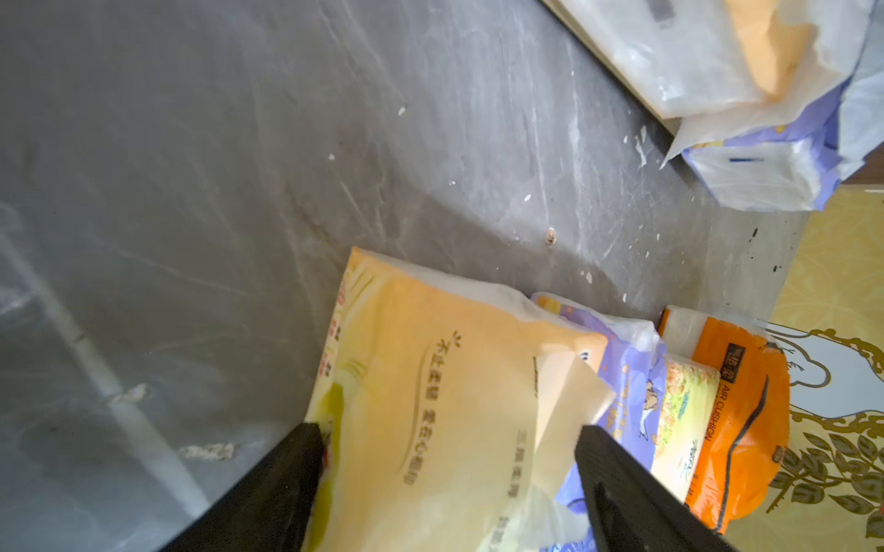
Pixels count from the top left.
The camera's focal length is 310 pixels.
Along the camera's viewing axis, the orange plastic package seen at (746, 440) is 227mm out.
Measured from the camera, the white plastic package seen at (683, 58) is 118mm away.
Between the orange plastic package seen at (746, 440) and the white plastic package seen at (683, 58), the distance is 259mm.
